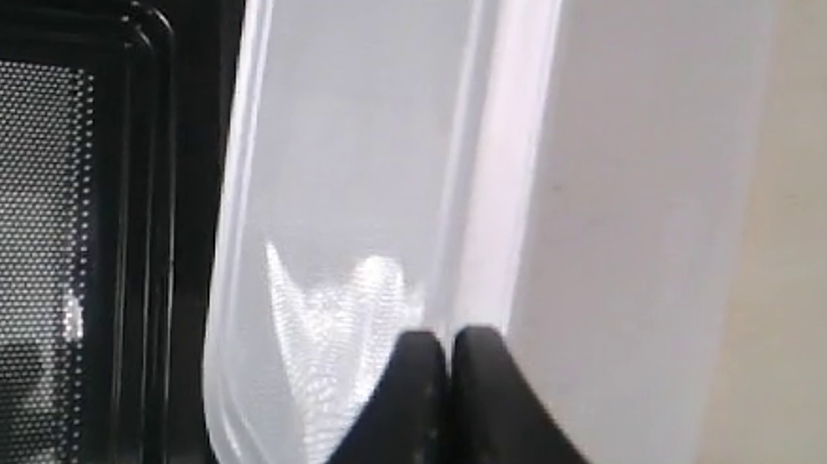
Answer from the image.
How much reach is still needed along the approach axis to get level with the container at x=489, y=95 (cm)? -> 4 cm
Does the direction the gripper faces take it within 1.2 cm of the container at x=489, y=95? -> No
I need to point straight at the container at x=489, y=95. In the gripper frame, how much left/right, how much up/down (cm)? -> Right: 1 cm, up: 3 cm
